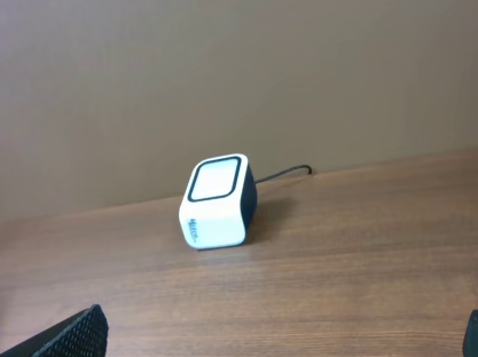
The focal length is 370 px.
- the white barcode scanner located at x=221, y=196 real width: 10.5cm.
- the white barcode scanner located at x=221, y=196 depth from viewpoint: 49.2cm.
